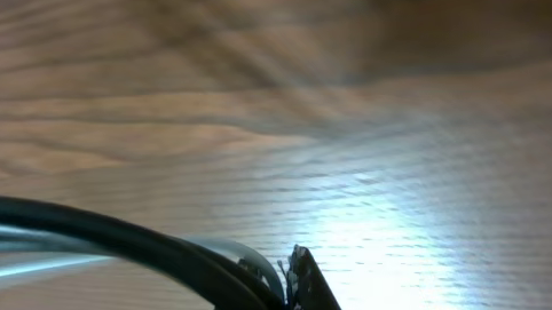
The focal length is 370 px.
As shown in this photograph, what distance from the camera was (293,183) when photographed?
0.544 feet

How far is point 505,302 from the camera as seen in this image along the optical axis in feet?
0.487

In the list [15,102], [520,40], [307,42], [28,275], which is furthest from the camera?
[28,275]

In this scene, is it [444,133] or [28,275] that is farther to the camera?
[28,275]

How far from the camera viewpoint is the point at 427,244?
0.153m

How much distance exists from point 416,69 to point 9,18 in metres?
0.209

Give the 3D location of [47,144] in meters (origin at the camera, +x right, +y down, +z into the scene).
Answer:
(-0.133, -0.006, 0.212)

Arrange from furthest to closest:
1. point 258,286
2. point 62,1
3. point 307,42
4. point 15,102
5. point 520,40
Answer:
point 15,102
point 62,1
point 307,42
point 520,40
point 258,286

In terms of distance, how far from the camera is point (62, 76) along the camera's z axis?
19.4 centimetres

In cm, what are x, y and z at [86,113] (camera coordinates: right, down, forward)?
(-10.1, -2.2, 19.6)

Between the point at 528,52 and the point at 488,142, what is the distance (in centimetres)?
3.3

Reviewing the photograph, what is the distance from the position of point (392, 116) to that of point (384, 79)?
14 mm

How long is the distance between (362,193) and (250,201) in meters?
0.053

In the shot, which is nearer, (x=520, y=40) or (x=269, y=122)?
(x=520, y=40)

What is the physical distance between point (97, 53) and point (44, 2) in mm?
40

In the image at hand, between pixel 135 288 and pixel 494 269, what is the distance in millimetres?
188

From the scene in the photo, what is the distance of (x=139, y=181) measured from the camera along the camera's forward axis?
0.643ft

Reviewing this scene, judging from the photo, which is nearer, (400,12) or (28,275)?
(400,12)

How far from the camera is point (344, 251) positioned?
0.546ft

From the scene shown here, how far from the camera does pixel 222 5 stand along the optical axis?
154 millimetres

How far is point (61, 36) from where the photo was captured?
188mm

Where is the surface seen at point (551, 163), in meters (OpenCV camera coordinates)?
(0.096, 0.003, 0.130)

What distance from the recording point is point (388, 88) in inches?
5.56
